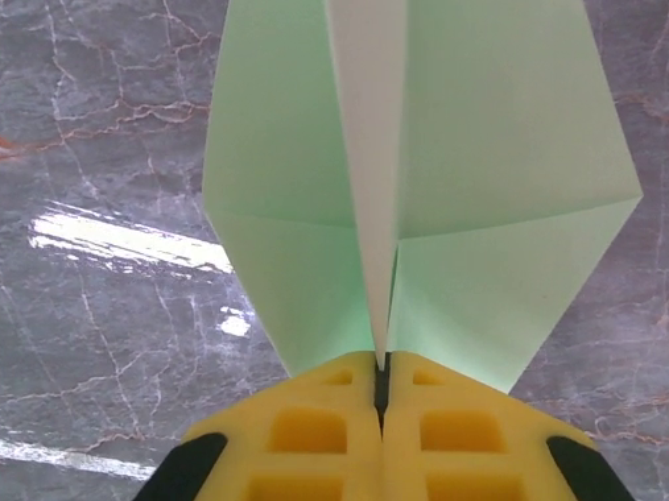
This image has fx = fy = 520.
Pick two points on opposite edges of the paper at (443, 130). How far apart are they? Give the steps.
Actual span ≈ 8.7 cm
Opposite edges: (210, 130), (619, 130)
Apparent span = 619 - 210 = 409 px
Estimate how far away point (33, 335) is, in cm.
13.1
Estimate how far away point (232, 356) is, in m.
0.13
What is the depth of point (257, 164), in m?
0.10
